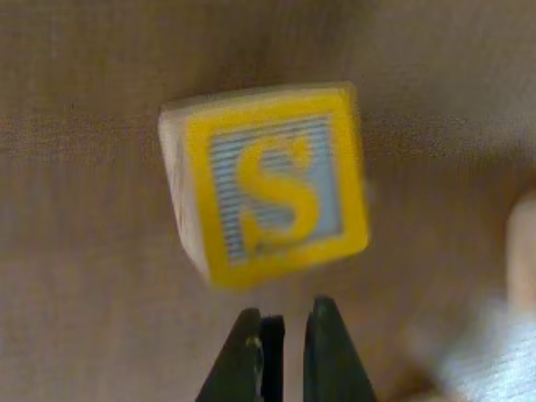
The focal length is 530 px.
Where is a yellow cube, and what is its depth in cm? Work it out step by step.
Location: (259, 145)
Opposite edges: (253, 92), (276, 275)
Size in pixels = sqrt((276 - 253)^2 + (275 - 92)^2) = 184 px
Physical size: about 3.1 cm
Depth = focal length * physical size / size in pixels = 530 * 3.1 / 184 = 8.9 cm
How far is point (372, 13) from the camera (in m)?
0.129
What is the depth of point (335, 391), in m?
0.068
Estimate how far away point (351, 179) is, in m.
0.094
